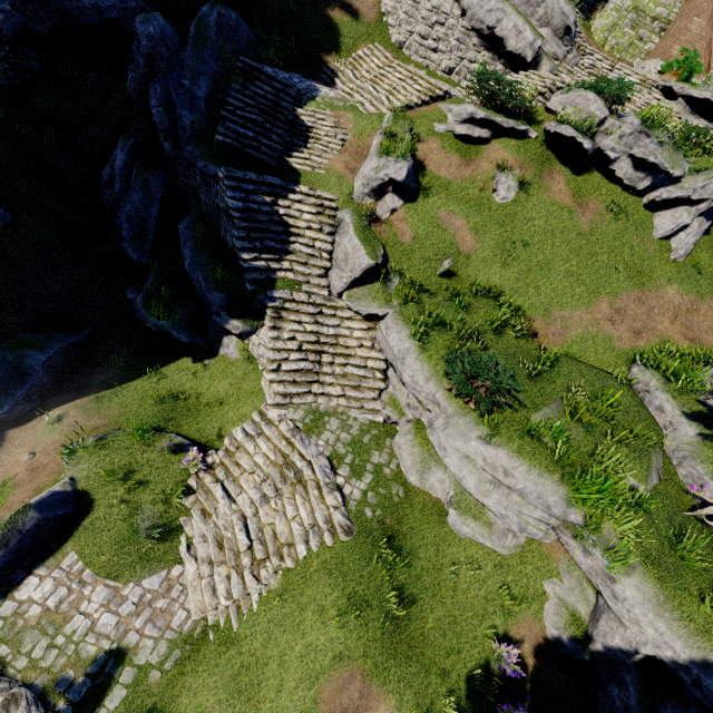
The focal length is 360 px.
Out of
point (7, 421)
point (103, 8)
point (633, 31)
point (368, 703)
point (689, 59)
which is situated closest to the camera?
point (368, 703)

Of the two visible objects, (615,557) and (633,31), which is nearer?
(615,557)

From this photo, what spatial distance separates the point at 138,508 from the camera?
8.80m

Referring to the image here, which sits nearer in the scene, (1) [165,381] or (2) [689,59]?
(1) [165,381]

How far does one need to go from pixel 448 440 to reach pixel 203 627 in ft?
23.1

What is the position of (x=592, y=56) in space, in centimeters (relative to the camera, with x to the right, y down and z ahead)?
(1208, -1540, 1828)

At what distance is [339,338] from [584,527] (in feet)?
26.2

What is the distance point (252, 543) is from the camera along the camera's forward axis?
28.5 ft

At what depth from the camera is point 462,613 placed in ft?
26.1

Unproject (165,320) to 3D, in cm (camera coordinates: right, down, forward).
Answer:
(-628, -119, 1173)

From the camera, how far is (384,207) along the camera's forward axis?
43.0 feet

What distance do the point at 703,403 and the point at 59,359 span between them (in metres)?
20.0

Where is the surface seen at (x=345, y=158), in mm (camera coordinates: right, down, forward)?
(-398, -7436, 13406)

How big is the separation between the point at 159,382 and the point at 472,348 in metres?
10.1

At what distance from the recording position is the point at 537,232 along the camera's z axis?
1359 cm

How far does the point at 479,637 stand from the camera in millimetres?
7738

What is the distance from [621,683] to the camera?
6793 millimetres

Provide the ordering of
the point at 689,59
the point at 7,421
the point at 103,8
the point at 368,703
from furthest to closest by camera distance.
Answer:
the point at 689,59
the point at 103,8
the point at 7,421
the point at 368,703

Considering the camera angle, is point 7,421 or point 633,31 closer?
point 7,421

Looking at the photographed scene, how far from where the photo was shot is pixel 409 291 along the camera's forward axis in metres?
12.2

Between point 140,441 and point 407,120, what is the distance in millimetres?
14274

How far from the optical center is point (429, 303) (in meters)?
11.9

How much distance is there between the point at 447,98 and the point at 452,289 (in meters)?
8.34
